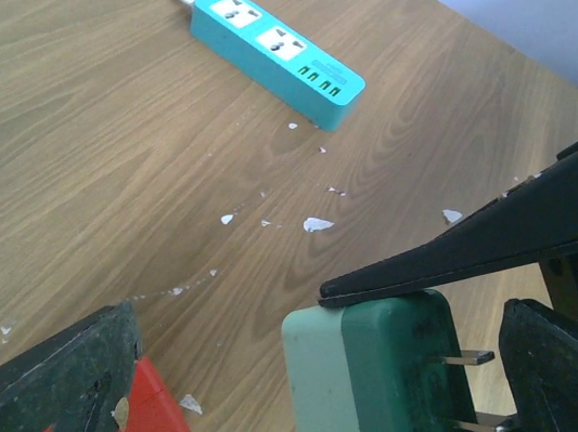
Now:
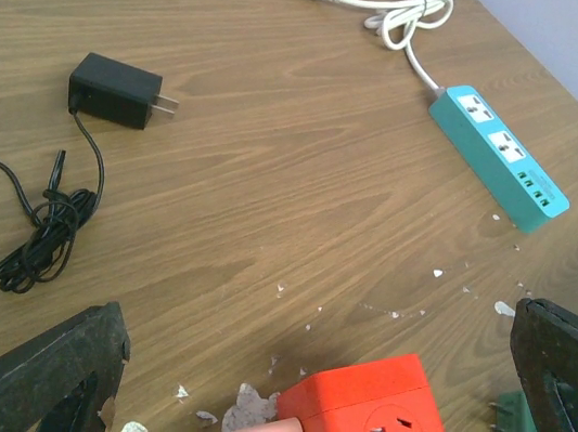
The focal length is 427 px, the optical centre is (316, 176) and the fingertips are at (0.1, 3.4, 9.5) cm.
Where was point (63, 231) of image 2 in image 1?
out of view
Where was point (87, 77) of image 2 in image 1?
out of view
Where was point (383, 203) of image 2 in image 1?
[142, 164]
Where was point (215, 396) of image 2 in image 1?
out of view
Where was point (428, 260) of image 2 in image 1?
[213, 208]
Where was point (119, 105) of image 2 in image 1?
out of view
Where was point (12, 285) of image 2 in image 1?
out of view
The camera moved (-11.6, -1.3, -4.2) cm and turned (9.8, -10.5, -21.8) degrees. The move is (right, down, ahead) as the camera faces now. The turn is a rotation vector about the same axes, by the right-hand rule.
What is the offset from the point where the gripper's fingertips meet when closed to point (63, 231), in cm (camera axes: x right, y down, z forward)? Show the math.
In image 1: out of view, so can't triangulate
Depth ≈ 21.8 cm
Right of the camera ≈ -13.1 cm
Down from the camera ≈ 2.8 cm
Offset = (right, down, depth) − fingertips = (-13.1, 2.8, 21.8) − (0.1, 3.4, 9.5) = (-13.2, -0.6, 12.3) cm
Between the fingers? no
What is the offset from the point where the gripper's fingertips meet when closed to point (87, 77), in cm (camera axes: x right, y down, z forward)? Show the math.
In image 1: out of view, so can't triangulate
Depth ≈ 26.0 cm
Right of the camera ≈ -14.1 cm
Down from the camera ≈ -6.1 cm
Offset = (right, down, depth) − fingertips = (-14.1, -6.1, 26.0) − (0.1, 3.4, 9.5) = (-14.2, -9.5, 16.5) cm
Between the fingers? no
